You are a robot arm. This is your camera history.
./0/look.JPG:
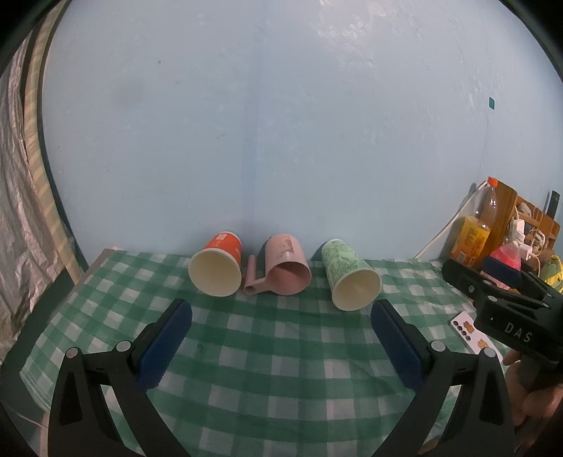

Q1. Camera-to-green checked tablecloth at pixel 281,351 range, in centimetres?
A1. 27.4 centimetres

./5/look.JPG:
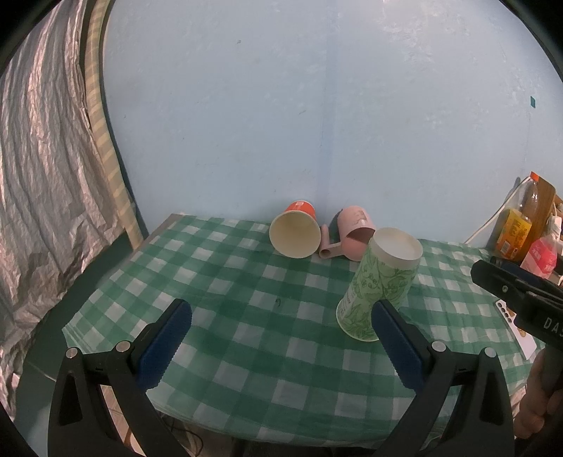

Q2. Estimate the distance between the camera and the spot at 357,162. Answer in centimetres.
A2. 39.0 centimetres

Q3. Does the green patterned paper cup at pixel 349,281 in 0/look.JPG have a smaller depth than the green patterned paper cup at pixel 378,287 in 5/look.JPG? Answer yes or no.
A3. no

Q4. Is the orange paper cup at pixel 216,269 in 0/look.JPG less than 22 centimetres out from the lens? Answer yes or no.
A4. no

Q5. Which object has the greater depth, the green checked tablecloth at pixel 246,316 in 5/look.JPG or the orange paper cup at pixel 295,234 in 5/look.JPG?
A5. the orange paper cup

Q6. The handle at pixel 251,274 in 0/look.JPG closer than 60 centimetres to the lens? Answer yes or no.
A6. yes

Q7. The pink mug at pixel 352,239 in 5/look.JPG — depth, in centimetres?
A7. 38.3 centimetres

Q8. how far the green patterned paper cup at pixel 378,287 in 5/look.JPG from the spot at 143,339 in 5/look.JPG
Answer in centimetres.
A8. 21.3 centimetres

